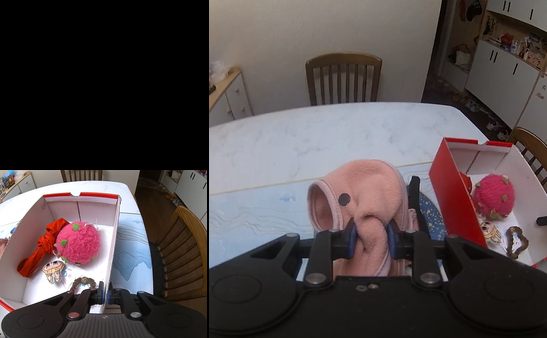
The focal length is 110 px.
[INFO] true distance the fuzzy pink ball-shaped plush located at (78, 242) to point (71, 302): 12.0 cm
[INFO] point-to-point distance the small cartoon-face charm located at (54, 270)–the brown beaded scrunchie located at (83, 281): 6.3 cm
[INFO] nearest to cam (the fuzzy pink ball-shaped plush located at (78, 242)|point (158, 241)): The fuzzy pink ball-shaped plush located at (78, 242)
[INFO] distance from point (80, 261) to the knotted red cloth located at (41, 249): 9.8 cm
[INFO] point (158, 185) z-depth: 193.6 cm
